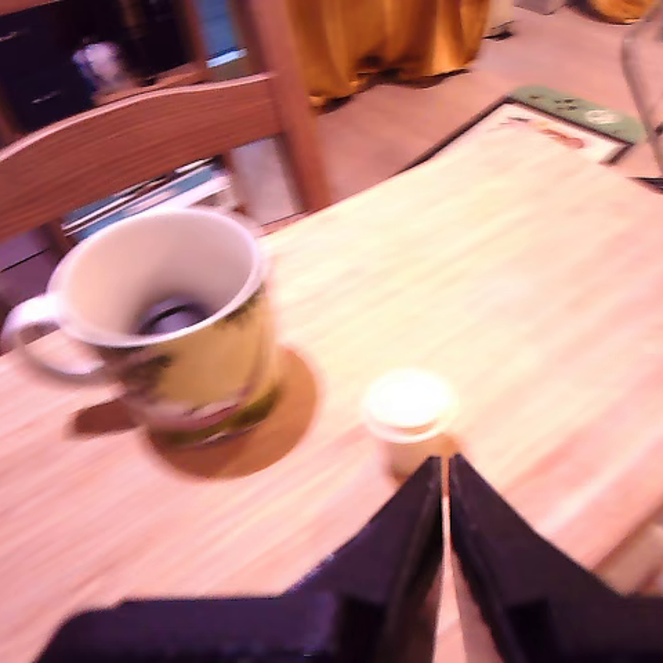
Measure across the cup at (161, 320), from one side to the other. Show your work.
Actual size ≈ 8.8 cm
Edges: (123, 391), (220, 213)
Size in the image = sqrt((220 - 123)^2 + (391 - 213)^2) = 203 px
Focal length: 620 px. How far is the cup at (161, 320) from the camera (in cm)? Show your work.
Distance from the camera = focal length * actual size / size in the image = 620 * 8.8 / 203 = 26.9 cm
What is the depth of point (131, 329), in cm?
28.7
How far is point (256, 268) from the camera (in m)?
0.257
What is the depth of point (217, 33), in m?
1.545
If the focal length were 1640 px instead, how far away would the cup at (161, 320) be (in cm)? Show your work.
Distance from the camera = focal length * actual size / size in the image = 1640 * 8.8 / 203 = 71.1 cm
